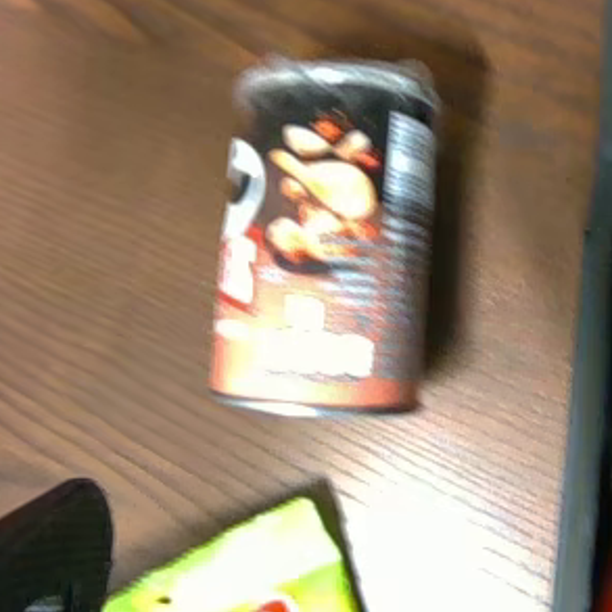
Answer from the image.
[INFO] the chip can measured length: 10.2 centimetres.
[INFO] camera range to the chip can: 19.4 centimetres.
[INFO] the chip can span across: 6.2 centimetres.
